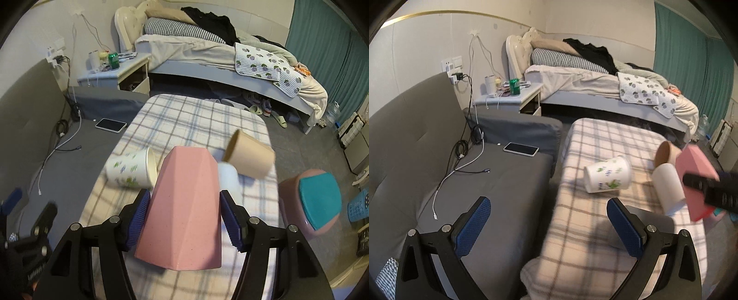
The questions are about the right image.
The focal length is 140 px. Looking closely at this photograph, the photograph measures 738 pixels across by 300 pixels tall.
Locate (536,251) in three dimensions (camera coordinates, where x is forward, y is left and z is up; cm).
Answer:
(44.7, 4.2, -34.6)

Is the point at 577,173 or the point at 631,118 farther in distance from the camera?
the point at 631,118

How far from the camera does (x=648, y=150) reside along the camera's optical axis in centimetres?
37.1

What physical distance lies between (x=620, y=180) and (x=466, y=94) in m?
0.982

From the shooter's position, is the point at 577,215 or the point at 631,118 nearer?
the point at 577,215

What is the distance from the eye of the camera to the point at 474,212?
81mm

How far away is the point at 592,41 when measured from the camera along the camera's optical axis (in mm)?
1790

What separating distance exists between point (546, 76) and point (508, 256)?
131.5 cm

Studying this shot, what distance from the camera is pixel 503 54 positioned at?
39.73 inches

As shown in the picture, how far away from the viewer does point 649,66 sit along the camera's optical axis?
68.42 inches

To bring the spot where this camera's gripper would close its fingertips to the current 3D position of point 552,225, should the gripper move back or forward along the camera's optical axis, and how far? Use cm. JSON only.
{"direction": "forward", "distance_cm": 9.2}

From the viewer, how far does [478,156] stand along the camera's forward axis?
647mm

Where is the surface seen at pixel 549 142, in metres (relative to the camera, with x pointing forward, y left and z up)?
(0.654, -0.008, 0.073)

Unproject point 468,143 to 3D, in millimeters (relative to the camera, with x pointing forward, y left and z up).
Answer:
(681, 429, 77)

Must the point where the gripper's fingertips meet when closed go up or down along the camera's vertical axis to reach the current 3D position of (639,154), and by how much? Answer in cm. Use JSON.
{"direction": "up", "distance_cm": 4.5}

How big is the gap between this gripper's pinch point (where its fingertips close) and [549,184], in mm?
581

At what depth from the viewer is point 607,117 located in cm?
140.2

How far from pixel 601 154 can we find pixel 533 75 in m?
1.149

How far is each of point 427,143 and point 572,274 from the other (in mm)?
657

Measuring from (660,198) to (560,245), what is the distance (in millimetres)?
223

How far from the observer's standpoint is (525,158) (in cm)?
63.9

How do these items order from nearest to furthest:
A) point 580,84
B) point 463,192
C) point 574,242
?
point 574,242
point 463,192
point 580,84

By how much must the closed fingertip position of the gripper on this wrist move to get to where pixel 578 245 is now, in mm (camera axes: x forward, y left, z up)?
(62, -49, -104)

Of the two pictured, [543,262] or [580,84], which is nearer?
[543,262]

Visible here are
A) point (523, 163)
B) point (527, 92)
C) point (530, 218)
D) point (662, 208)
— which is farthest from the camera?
point (527, 92)

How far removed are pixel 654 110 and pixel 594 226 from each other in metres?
1.381

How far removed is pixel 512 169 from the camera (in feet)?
1.920
